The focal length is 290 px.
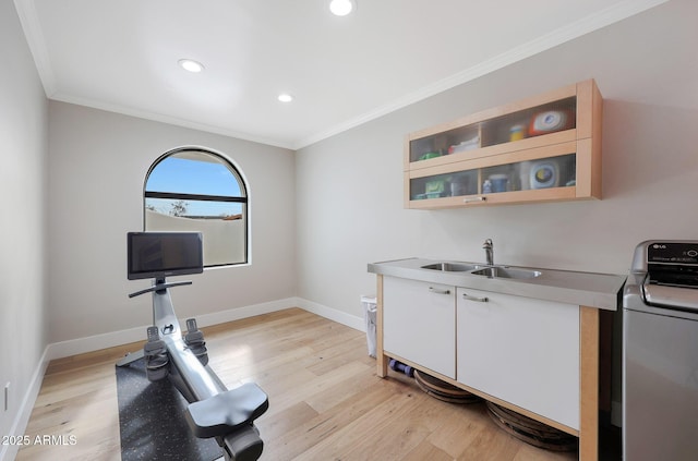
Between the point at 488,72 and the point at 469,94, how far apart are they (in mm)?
190

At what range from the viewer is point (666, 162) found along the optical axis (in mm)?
1555

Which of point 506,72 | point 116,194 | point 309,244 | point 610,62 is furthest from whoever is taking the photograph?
point 309,244

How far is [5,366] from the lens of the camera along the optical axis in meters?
1.45

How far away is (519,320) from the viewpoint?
5.01 ft

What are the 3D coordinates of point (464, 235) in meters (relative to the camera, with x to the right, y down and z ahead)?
(0.96, 0.05, 2.38)

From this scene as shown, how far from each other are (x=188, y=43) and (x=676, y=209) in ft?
10.2

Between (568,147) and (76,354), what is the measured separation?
14.2ft

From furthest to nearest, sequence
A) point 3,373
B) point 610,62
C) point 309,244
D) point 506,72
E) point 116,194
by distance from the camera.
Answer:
1. point 309,244
2. point 116,194
3. point 506,72
4. point 610,62
5. point 3,373

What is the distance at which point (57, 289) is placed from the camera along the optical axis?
2.66 meters

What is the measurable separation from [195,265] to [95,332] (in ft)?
4.63

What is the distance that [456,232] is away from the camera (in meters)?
2.43

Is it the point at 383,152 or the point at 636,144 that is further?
the point at 383,152

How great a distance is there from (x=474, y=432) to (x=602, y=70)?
7.59 ft

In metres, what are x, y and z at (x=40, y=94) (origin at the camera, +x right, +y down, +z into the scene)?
(-2.53, -1.12, 2.34)

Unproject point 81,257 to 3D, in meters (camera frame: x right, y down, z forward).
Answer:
(-2.61, 0.27, 2.78)

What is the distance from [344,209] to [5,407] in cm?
290

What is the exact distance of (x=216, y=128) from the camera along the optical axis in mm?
3564

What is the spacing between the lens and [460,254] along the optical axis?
7.89 feet

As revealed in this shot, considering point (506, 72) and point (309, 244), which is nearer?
point (506, 72)

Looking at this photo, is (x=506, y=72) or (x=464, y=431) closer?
(x=464, y=431)

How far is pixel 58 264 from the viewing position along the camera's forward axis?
2.67 m

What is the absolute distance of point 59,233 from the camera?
2.68 m
